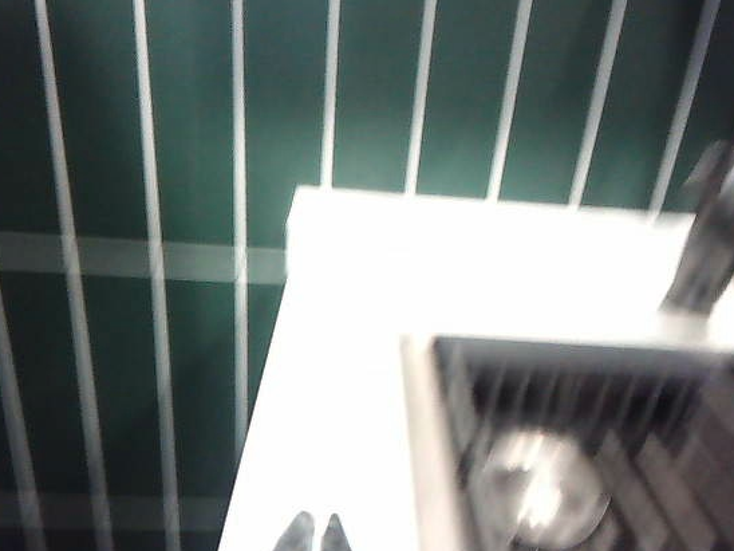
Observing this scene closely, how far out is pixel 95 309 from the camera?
0.59 meters

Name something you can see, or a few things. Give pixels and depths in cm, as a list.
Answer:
- shiny drain [541,483]: 39.7 cm
- sink [608,477]: 43.4 cm

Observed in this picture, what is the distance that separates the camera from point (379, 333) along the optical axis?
454 millimetres

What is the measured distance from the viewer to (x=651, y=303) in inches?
21.50

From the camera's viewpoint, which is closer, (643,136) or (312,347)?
(312,347)

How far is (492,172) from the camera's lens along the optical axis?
0.55m

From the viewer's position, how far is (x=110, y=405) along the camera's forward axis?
631mm

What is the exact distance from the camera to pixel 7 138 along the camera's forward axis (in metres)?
0.53

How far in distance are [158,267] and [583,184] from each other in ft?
1.31

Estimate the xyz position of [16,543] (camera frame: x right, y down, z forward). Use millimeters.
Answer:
(-398, 305, 693)

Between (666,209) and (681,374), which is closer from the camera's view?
(681,374)

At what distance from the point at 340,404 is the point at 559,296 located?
27.2cm

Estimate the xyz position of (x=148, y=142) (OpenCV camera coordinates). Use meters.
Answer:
(-0.189, -0.115, 0.535)

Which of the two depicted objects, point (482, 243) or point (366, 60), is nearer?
point (366, 60)

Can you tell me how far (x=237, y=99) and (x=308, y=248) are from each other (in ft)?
0.46

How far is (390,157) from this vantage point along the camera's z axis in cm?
54.3

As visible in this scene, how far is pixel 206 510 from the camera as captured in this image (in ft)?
2.24

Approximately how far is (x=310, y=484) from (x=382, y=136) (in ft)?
1.08
